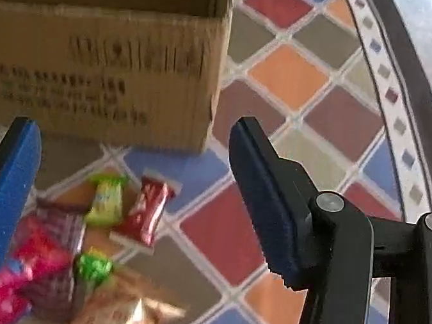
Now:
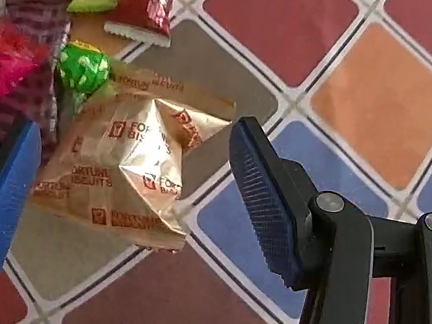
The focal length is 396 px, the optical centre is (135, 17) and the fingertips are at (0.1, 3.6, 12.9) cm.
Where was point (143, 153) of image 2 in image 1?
out of view
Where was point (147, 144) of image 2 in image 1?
[134, 322]
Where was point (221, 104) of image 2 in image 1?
[182, 300]
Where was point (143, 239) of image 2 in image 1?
out of view
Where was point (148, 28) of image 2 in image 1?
[139, 241]
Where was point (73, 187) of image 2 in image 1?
out of view
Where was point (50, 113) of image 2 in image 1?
[68, 288]
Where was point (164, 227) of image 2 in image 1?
out of view
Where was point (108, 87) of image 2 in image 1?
[110, 280]
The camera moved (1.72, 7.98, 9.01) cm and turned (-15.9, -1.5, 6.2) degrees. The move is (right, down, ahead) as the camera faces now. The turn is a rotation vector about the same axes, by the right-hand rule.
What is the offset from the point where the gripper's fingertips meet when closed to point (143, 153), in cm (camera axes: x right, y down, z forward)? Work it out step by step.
In image 1: out of view, so can't triangulate
Depth ≈ 13.1 cm
Right of the camera ≈ 0.3 cm
Down from the camera ≈ 4.7 cm
Offset = (right, down, depth) - fingertips = (0.3, 4.7, 13.1) - (0.1, 3.6, 12.9) = (0.2, 1.1, 0.2) cm
Would the fingertips close on that exact spot? maybe
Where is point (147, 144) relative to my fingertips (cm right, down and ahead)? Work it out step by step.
In image 1: (134, 322)
Lens distortion: too large to triangulate
Depth ≈ 13.3 cm
Right of the camera = (x - centre x) · depth / focal length = (147 - 135) · 13.3 / 396 = 0.4 cm
Down from the camera = (y - centre y) · depth / focal length = (144 - 17) · 13.3 / 396 = 4.3 cm
Offset = (right, down, depth) - fingertips = (0.4, 4.3, 13.3) - (0.1, 3.6, 12.9) = (0.3, 0.7, 0.4) cm
Would the fingertips close on that exact spot? yes
